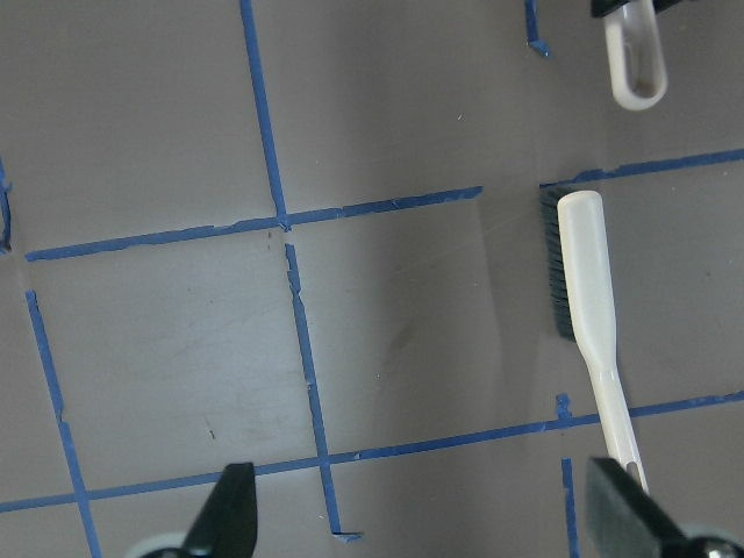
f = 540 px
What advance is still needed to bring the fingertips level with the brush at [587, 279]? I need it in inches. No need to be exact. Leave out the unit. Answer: 12
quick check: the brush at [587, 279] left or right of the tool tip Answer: right
